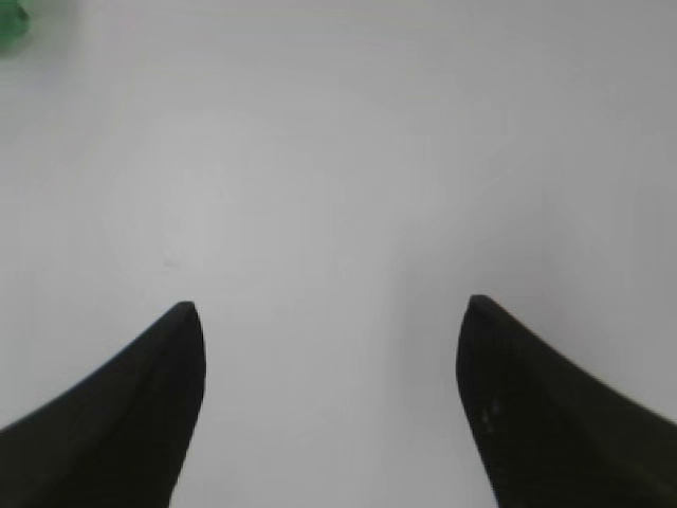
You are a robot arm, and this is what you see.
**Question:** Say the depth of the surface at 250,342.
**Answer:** about 38.9cm

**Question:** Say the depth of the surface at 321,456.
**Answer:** about 39.4cm

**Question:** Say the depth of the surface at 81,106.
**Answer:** about 37.9cm

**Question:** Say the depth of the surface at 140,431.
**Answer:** about 8.3cm

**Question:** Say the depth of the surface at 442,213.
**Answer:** about 38.8cm

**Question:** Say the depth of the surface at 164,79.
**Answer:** about 38.0cm

